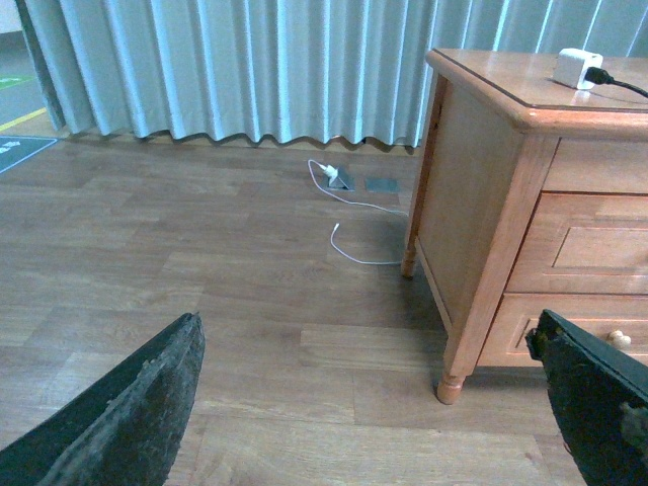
Prompt: which one closer to camera, the spot at (583, 444) or the spot at (357, 74)?
Response: the spot at (583, 444)

Prompt: Give me the depth of the spot at (249, 214).
Response: around 49.4 inches

Prompt: Please tell me the depth of the spot at (275, 245) as seen from the camera.
Response: around 44.0 inches

Prompt: Which is the far one, the spot at (338, 374) or the spot at (357, 446)?
Response: the spot at (338, 374)

Prompt: The spot at (254, 21) — depth?
Response: around 59.3 inches

